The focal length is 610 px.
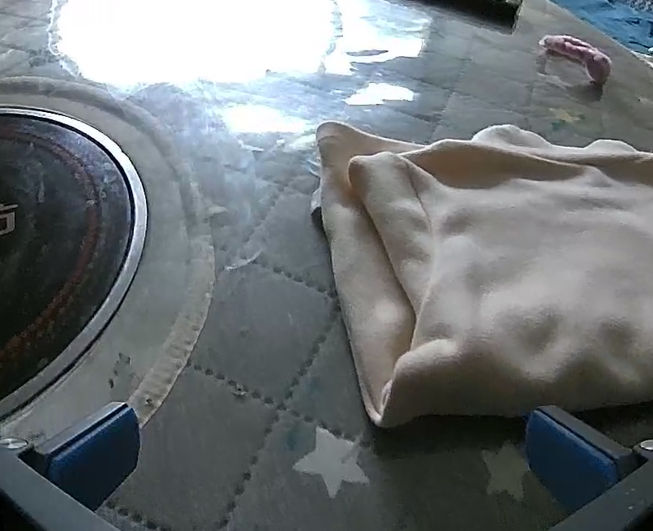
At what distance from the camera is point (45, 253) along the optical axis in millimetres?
244

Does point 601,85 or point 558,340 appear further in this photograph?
point 601,85

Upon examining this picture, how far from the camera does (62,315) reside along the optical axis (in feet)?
0.722

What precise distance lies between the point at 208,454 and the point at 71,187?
16.2 cm

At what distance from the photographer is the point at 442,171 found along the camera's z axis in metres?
0.279

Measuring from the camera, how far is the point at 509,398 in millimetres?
193

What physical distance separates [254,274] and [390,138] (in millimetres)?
136

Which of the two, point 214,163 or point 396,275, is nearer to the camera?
point 396,275

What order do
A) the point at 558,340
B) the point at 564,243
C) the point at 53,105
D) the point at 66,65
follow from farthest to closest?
the point at 66,65
the point at 53,105
the point at 564,243
the point at 558,340

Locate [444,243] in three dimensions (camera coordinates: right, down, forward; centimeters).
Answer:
(4.7, -0.9, 23.7)

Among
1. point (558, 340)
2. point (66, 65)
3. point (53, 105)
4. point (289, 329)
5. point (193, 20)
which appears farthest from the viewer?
point (193, 20)

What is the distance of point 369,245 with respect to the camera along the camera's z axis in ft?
0.807

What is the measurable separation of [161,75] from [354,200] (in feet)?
0.597

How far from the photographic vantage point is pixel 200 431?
0.190 meters

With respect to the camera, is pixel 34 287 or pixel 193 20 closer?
pixel 34 287

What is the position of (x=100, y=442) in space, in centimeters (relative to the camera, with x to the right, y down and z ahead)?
(-5.0, 4.0, 12.4)

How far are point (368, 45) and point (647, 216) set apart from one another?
250 millimetres

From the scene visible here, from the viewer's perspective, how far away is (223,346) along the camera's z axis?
0.217 meters

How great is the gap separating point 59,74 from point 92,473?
320mm

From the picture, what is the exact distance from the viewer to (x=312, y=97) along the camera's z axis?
0.360 m

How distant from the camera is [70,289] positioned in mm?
231

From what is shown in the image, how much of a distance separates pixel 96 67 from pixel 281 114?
0.452 ft

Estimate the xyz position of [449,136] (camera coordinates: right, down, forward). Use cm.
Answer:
(7.3, -7.6, 34.7)
